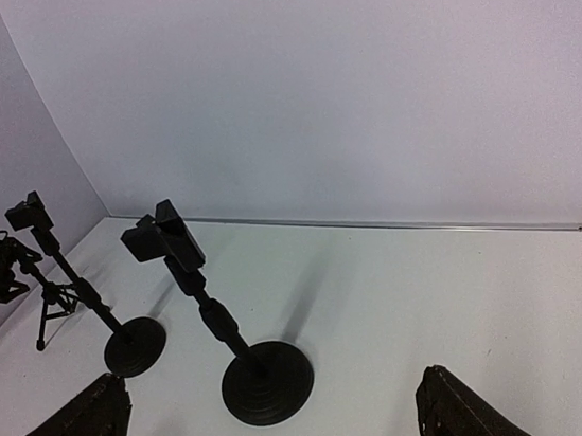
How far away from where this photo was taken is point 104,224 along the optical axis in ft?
3.013

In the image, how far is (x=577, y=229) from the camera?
424mm

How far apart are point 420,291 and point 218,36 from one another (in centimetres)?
45.4

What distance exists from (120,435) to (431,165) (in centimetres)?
49.6

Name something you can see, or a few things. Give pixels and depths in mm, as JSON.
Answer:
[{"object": "tripod", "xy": [48, 297], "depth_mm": 576}]

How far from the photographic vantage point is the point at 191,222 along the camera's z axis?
764 millimetres

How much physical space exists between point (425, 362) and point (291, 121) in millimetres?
384

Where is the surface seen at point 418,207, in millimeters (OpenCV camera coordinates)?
(198, -15, 545)

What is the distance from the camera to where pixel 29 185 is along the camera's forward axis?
76.5 centimetres

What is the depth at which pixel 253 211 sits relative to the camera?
27.88 inches

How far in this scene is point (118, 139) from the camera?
74.2 cm

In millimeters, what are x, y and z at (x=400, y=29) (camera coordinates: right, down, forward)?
(133, -226, 385)

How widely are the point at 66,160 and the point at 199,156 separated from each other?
48.3 centimetres

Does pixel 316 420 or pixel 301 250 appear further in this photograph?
pixel 301 250

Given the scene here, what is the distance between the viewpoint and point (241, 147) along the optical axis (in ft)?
2.018

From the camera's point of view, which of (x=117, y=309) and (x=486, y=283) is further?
(x=117, y=309)

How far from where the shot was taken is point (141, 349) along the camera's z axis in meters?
0.478
